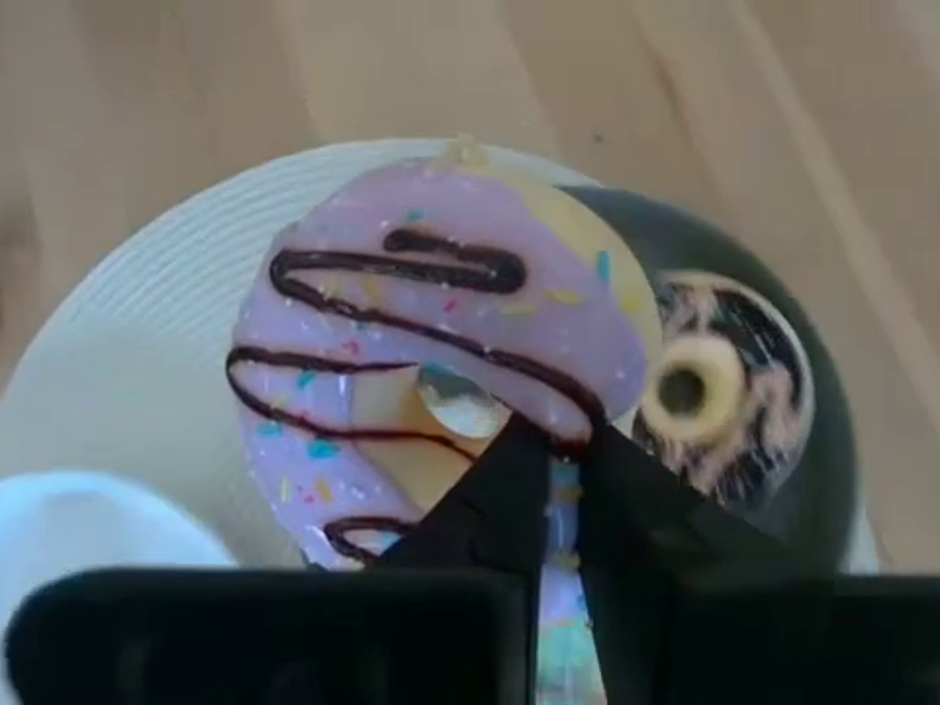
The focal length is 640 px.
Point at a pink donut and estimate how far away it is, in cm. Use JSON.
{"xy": [404, 275], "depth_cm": 9.7}
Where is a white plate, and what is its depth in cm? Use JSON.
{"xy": [61, 521], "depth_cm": 25.2}
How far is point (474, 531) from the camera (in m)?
0.067
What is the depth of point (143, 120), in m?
0.288
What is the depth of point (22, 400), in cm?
27.4
